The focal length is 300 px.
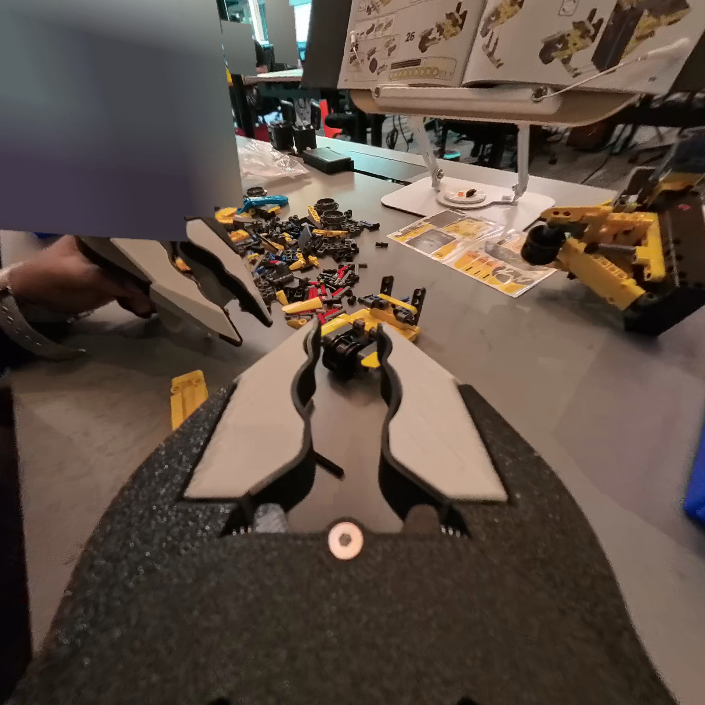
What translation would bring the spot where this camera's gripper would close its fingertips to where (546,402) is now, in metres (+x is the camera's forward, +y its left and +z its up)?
(0.055, -0.136, -0.050)

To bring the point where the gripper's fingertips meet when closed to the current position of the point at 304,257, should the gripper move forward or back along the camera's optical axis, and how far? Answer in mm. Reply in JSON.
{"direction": "forward", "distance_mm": 215}

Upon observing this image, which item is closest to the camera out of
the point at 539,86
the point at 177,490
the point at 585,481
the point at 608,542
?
the point at 177,490

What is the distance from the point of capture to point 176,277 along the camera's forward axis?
0.200 metres

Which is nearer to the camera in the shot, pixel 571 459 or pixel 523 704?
pixel 523 704

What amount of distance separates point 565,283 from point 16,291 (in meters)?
0.486

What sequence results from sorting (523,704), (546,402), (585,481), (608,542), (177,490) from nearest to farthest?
(523,704) → (177,490) → (608,542) → (585,481) → (546,402)

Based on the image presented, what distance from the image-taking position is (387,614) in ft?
0.143

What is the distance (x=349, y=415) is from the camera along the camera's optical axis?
8.26 inches

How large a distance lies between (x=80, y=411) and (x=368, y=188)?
1.713 ft

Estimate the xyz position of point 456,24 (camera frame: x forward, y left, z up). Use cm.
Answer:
(30.0, -10.6, 33.3)

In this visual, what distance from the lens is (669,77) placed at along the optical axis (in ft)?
0.758

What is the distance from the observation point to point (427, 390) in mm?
92

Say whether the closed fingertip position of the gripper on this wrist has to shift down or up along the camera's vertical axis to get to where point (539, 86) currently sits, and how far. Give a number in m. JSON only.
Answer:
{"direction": "up", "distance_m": 0.228}

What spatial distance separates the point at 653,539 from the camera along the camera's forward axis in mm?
148

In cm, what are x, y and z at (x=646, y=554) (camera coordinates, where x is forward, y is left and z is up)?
(14.4, -14.3, -9.8)

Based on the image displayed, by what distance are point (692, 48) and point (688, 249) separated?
153 mm

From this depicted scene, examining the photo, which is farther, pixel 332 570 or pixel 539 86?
pixel 539 86

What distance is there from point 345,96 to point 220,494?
3.082 metres

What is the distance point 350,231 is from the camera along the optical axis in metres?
0.400

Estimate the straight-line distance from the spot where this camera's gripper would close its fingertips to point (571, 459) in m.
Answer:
0.157

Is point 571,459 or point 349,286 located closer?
point 571,459

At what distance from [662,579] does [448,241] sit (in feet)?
1.122

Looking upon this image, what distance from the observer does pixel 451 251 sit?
0.360 m

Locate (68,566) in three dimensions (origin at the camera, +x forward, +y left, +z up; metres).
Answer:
(0.156, 0.150, -0.113)

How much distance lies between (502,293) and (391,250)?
0.470 feet

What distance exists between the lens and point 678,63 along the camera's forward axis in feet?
0.742
